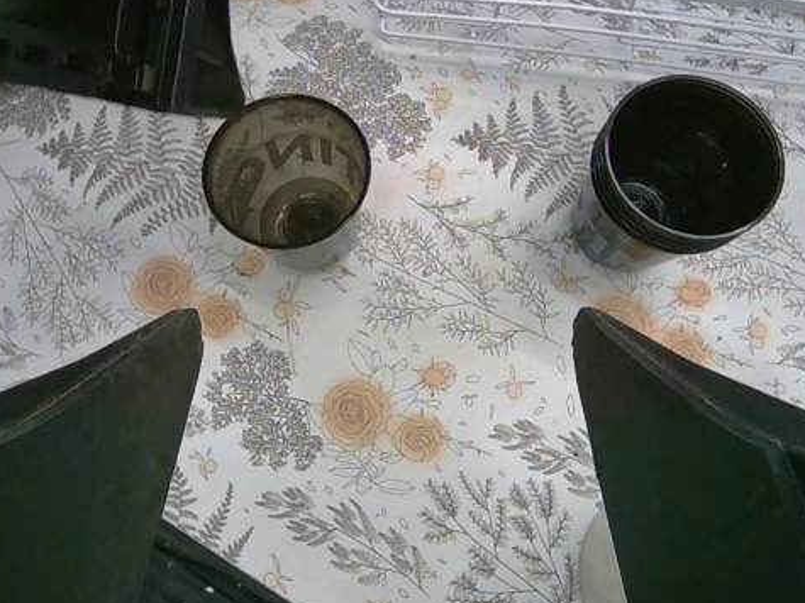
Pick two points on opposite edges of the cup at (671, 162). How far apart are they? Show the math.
Real size ≈ 9.0 cm
Edges: (650, 82), (695, 253)
Size in the image = √((695 − 650)² + (253 − 82)²) = 177 px
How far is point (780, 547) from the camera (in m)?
0.070
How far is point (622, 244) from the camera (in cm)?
36.0
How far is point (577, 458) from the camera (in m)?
0.395
